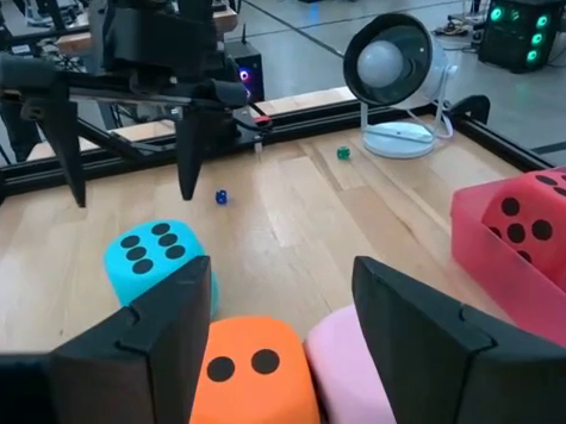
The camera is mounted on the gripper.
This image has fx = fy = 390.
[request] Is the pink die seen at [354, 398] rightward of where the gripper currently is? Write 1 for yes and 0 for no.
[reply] 1
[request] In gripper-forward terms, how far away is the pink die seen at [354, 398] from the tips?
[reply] 6.3 centimetres or so.
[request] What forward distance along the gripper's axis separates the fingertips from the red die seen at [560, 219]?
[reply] I'd say 17.7 centimetres.
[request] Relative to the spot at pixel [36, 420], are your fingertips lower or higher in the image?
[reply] In the image, the fingertips appear higher than the spot at pixel [36, 420].
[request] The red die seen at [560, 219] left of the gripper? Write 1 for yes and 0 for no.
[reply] 0
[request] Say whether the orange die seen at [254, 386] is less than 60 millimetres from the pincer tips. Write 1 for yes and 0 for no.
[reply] 0
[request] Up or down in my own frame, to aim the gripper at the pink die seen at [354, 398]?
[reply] In the gripper's frame, pointing straight at the pink die seen at [354, 398] requires the gripper to move down.
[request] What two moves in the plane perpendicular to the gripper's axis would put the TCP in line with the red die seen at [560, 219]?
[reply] The in-plane displacement from the gripper axis to the red die seen at [560, 219] amounts to 22.7 centimetres right and 5.7 centimetres down.
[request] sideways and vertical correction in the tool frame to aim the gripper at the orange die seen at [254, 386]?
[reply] It's 0.9 centimetres left and 11.7 centimetres down in the gripper's frame.
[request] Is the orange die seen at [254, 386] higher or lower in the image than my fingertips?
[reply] The orange die seen at [254, 386] is lower in the image.
